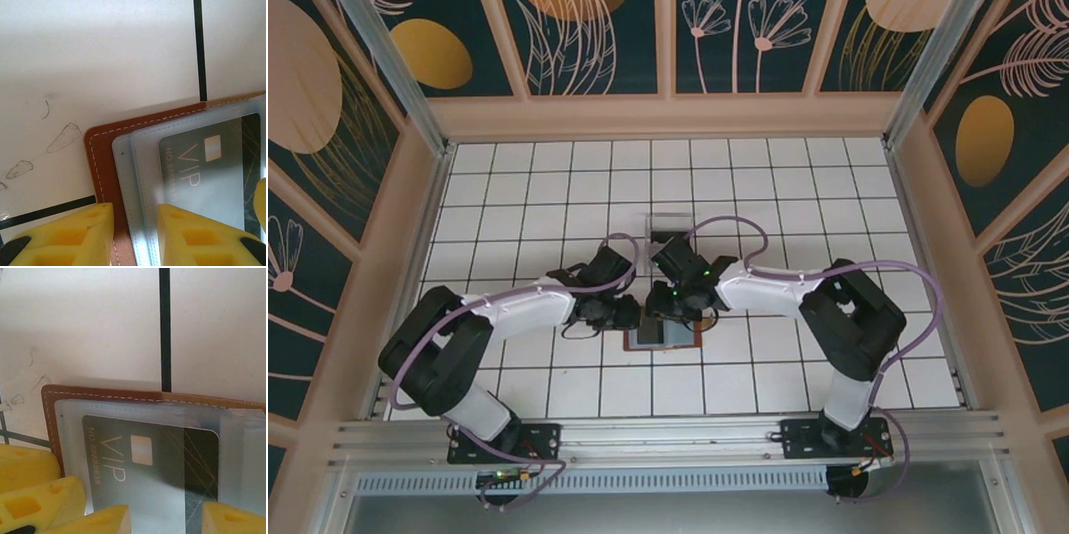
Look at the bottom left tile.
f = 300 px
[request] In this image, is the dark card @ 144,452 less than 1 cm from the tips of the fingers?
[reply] Nope.
